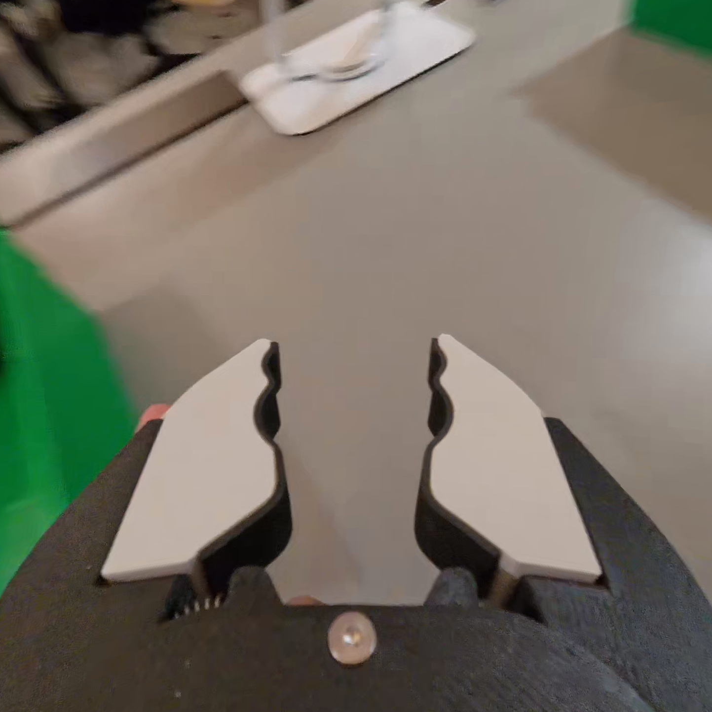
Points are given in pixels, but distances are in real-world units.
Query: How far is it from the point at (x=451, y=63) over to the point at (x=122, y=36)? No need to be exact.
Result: around 331 centimetres
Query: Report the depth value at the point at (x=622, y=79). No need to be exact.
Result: around 34 centimetres
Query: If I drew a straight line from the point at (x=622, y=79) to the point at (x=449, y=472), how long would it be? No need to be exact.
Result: around 43 centimetres
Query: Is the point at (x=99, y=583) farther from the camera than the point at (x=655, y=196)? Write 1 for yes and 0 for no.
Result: 0
